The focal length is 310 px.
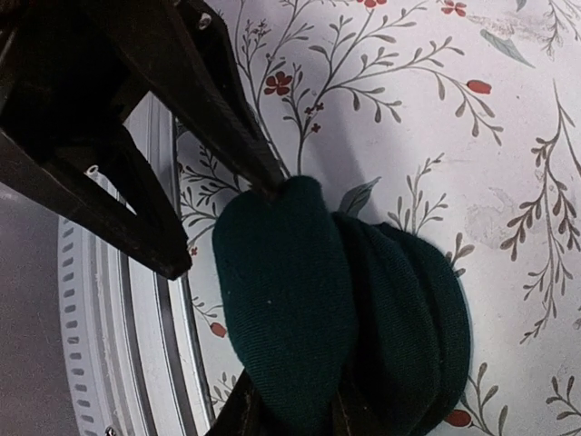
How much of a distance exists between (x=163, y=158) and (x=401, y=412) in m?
0.167

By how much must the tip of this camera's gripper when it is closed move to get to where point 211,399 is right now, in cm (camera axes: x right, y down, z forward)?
(-3.8, 3.1, 2.7)

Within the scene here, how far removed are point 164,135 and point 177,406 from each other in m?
0.149

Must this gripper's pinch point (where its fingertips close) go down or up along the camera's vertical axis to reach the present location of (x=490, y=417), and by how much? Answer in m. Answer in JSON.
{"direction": "down", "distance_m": 0.021}

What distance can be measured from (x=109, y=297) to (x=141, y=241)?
0.101 metres

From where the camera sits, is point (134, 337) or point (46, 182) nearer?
point (46, 182)

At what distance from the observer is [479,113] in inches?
4.22

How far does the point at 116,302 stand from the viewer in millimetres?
153

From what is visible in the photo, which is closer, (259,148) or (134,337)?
(259,148)

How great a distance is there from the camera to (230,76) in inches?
3.88

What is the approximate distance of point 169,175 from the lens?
0.522 feet

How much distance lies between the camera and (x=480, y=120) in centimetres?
10.6

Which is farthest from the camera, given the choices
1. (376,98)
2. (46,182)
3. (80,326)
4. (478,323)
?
(80,326)

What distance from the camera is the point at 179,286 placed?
14.0 cm

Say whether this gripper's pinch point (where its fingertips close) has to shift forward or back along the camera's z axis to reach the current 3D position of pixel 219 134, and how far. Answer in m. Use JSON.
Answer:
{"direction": "back", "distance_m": 0.019}

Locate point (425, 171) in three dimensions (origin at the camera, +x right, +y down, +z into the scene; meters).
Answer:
(0.051, -0.017, 0.111)

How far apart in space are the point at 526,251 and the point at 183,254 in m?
0.122

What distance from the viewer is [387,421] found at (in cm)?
8.2

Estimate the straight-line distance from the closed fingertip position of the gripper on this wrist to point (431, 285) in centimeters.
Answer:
5.4

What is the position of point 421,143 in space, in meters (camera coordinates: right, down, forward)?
(0.052, -0.029, 0.114)

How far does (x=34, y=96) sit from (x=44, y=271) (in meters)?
0.194

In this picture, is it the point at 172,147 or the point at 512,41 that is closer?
the point at 512,41

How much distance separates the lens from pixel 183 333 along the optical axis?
133 mm

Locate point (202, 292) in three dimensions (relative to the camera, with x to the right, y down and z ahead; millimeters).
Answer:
(-41, 35, 134)

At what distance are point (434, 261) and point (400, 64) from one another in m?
0.089

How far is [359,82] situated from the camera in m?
0.130

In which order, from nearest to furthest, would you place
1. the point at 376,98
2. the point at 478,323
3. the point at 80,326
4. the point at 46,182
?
the point at 46,182 < the point at 478,323 < the point at 376,98 < the point at 80,326
